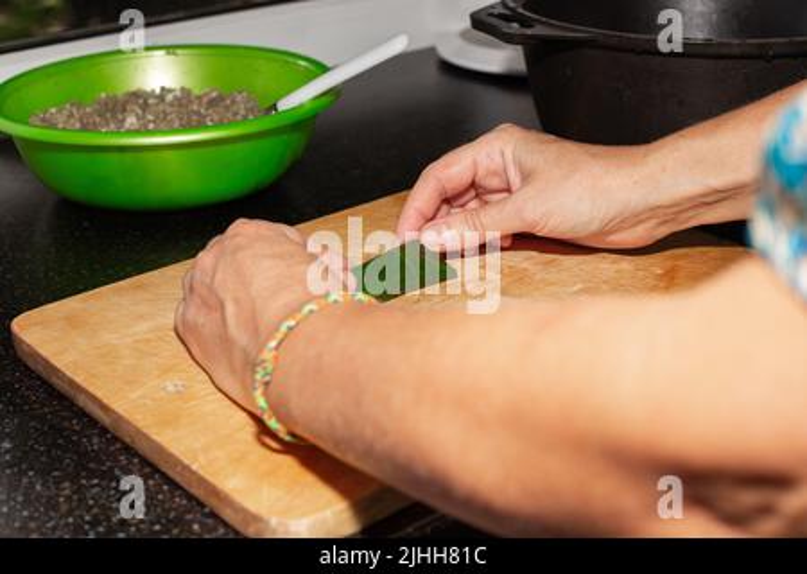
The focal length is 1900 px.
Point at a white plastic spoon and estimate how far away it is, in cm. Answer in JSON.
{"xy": [343, 74], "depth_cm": 120.3}
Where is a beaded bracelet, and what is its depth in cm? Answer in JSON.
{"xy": [271, 357], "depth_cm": 88.9}
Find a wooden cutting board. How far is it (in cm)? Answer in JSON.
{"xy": [221, 436], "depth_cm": 95.1}
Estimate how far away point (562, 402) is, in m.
0.760
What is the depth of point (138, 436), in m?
0.955
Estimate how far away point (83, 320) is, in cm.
105.9
